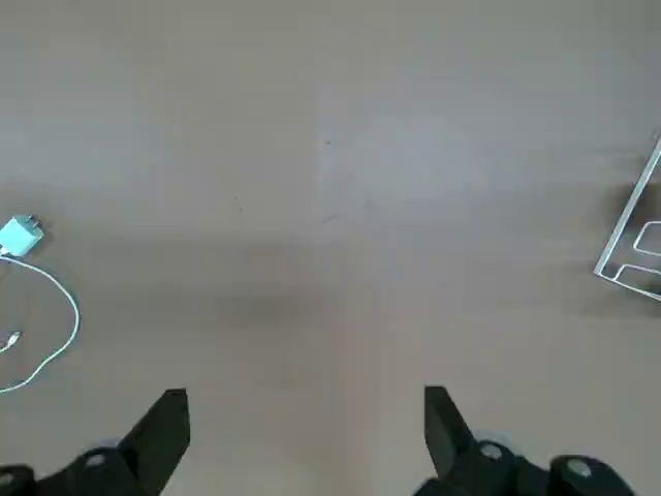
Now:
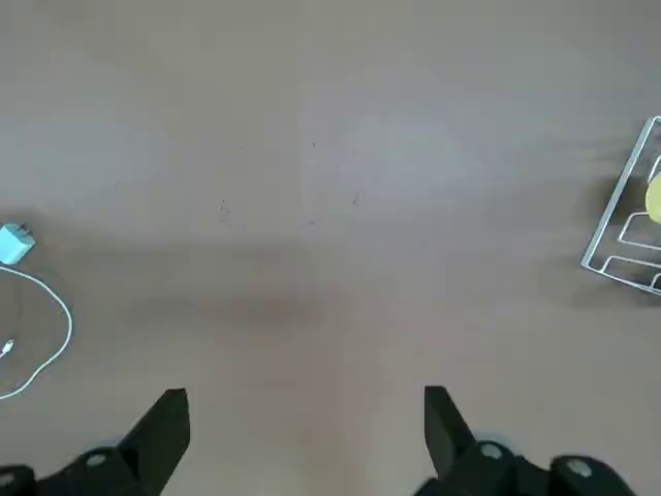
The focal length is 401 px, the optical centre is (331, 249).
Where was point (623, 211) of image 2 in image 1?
[638, 219]
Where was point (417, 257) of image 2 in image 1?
[429, 260]
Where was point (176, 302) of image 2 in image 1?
[184, 298]
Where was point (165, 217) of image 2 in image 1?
[176, 212]
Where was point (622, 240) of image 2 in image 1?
[636, 248]
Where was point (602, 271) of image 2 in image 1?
[615, 279]
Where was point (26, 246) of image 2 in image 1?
[35, 238]
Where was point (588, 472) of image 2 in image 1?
on the gripper
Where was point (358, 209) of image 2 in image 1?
[371, 210]
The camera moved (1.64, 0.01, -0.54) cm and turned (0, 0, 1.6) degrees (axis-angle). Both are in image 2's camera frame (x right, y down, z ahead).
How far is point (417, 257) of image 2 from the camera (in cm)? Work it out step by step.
Same point in image 1: (429, 260)
Lens distortion: small
Corrected for the turn = (429, 260) rotated by (0, 0, -1.6) degrees = (429, 257)
Parallax in x = 429 − 417 = 12 px
Pixels from centre = 429 − 331 = 98 px
Depth = (focal length × move right − pixels from centre × move ahead) / parallax = (401 × 1.64 − 98 × (-0.54)) / 12 = (657.64 − (-52.92)) / 12 = 710.56 / 12 = 59.2 cm
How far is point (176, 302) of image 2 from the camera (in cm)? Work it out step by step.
Same point in image 1: (184, 298)
Lens distortion: small
Corrected for the turn = (184, 298) rotated by (0, 0, -1.6) degrees = (185, 302)
Parallax in x = 185 − 176 = 9 px, too small to triangulate
Depth by eye ≈ 60.7 cm
